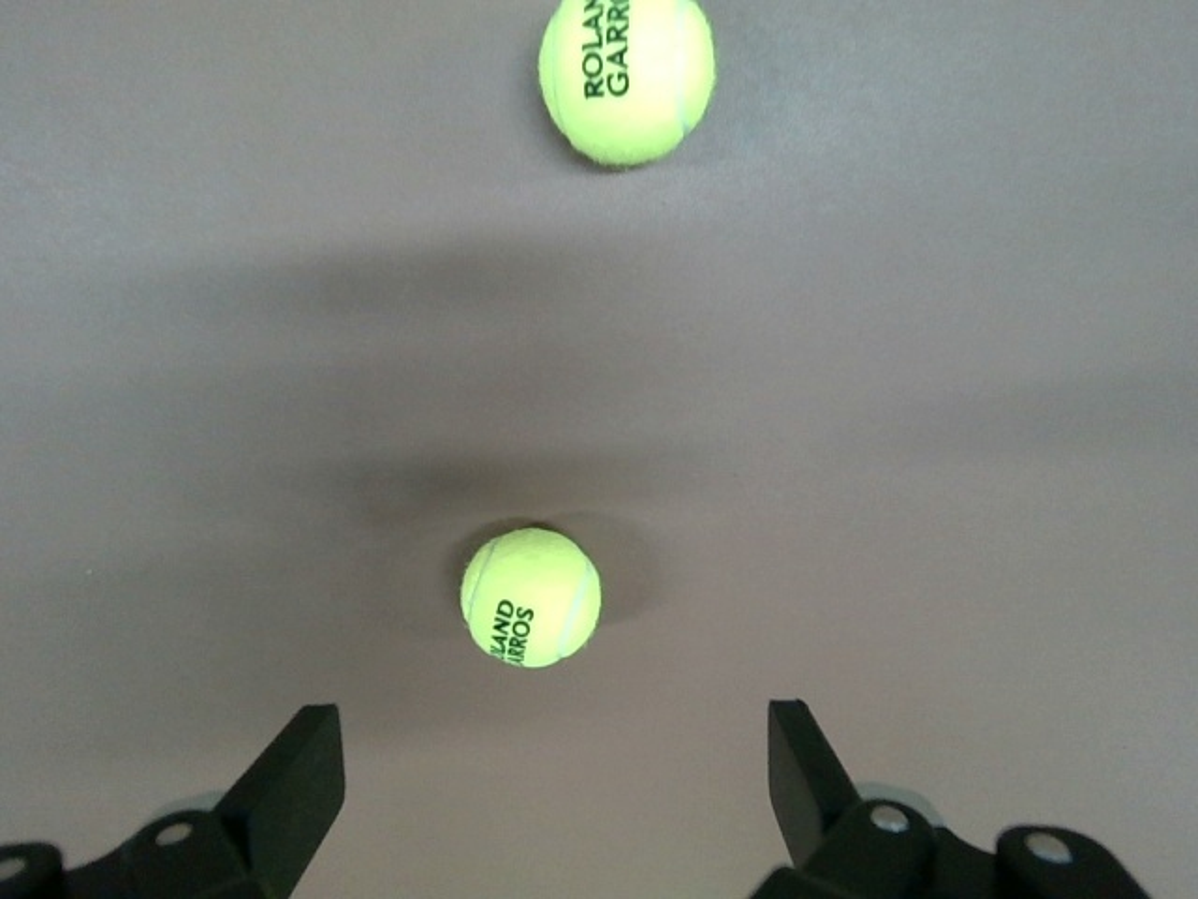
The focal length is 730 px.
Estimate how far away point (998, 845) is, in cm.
10.0
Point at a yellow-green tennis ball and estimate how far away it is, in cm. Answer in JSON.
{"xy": [626, 64], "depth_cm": 25.4}
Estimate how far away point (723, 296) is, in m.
0.342
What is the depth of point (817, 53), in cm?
30.7
